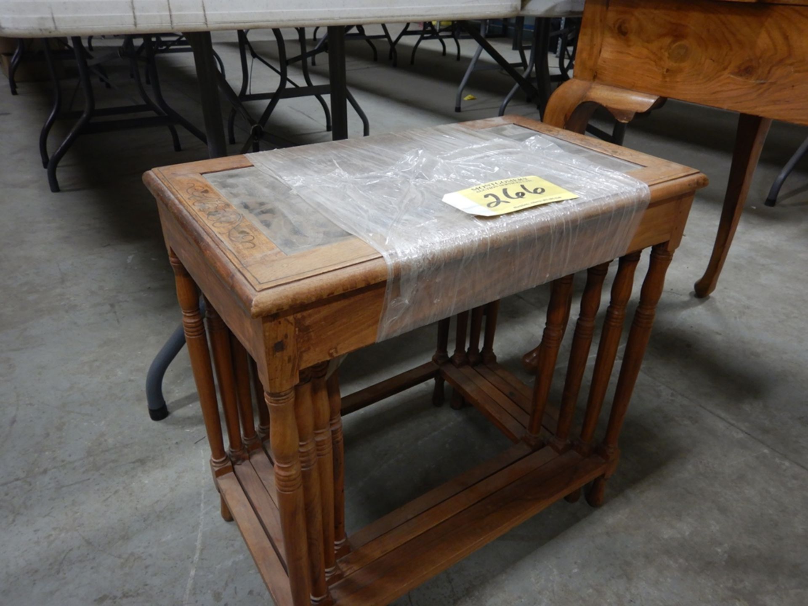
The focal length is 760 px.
farthest of the black metal table leg at <83, 115> and the grey metal tube leg at <214, 151> ... the black metal table leg
camera range to the yellow auction tag ... 75.3 centimeters
the wooden table top at <333, 253> vs the yellow auction tag bigger ... the wooden table top
required jaw opening for the black metal table leg at <83, 115> ... 2.7 centimeters
the grey metal tube leg at <214, 151> grasp width ... 2.6 centimeters
